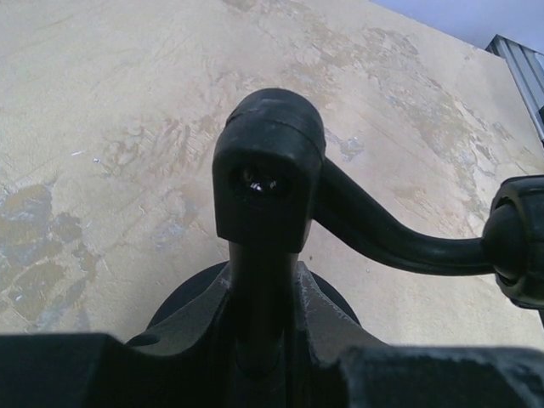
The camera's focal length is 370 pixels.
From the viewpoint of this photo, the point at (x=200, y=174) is 25.7 cm away.
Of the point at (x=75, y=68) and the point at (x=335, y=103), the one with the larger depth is the point at (x=335, y=103).
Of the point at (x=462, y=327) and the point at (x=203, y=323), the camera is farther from the point at (x=462, y=327).
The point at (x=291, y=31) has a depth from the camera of 41.9 cm.
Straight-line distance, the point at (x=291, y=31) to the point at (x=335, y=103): 12.5 cm.
